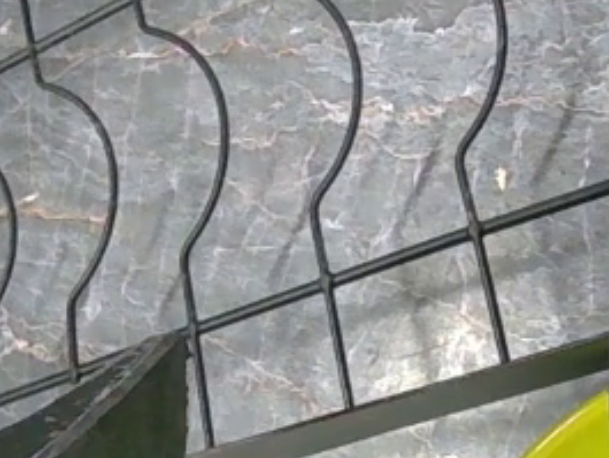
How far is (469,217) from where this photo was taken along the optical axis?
0.758 ft

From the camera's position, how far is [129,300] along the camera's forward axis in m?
0.274

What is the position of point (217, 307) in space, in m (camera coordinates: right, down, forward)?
(-0.022, 0.020, 0.261)

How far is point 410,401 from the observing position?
0.755 ft

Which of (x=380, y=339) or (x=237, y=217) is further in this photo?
(x=237, y=217)

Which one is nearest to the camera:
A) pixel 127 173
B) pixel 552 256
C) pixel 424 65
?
pixel 552 256

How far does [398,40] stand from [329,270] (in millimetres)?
60

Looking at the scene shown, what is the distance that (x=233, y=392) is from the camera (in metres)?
0.254

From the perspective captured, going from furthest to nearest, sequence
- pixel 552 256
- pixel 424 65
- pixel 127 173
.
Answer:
pixel 127 173
pixel 424 65
pixel 552 256

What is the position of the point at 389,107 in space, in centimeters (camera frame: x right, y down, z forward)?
(2.2, -3.0, 24.7)

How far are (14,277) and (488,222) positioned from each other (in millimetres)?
143

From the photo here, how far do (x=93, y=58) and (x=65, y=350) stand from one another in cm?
8.4

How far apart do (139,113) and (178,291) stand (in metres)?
0.053

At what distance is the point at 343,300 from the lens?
0.244m

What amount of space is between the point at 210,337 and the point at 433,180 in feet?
0.234

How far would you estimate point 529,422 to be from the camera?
0.216 m

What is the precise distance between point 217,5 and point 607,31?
109mm

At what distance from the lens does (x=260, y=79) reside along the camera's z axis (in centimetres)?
26.7

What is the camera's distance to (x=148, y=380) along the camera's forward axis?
4.96 inches

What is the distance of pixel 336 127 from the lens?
9.96 inches

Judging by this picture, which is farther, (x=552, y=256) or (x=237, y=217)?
(x=237, y=217)

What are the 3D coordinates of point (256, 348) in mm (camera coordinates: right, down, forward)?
(-12, 30, 253)

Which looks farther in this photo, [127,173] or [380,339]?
[127,173]
